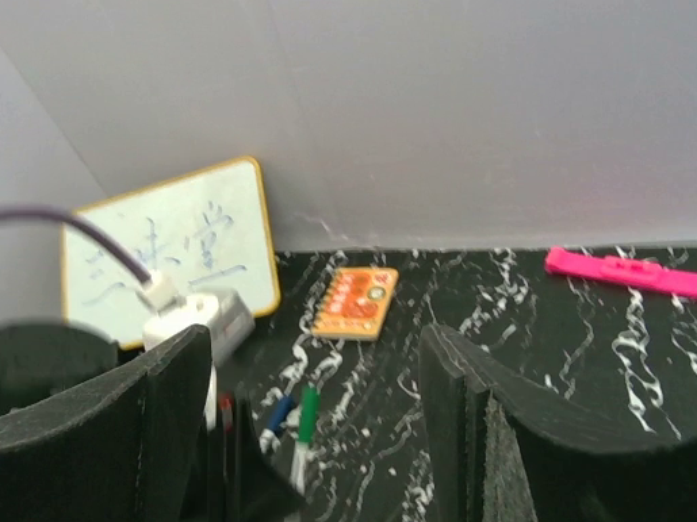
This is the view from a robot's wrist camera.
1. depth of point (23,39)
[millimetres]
691
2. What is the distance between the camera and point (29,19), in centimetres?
66.7
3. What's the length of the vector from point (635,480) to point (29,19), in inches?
32.3
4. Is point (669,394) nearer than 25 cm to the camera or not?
No
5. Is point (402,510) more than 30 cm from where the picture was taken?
Yes
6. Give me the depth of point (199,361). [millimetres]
134
